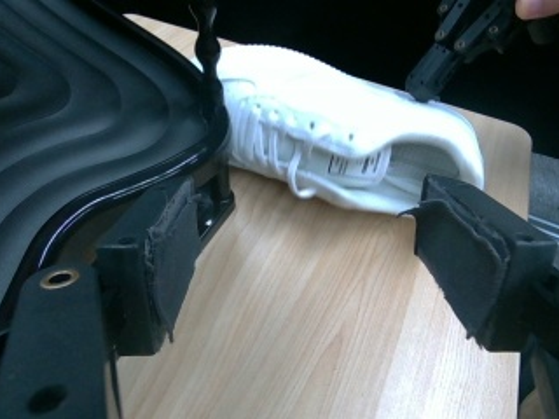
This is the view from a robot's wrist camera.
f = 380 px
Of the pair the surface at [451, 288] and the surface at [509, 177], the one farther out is the surface at [509, 177].
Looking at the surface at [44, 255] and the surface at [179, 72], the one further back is the surface at [179, 72].
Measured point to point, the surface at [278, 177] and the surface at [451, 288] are 21.6 cm apart.
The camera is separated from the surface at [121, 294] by 7.6 cm.
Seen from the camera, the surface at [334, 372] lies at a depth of 25.3 cm.
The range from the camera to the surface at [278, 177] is 29.8 cm.
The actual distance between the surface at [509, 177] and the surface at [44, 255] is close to 40.7 cm.
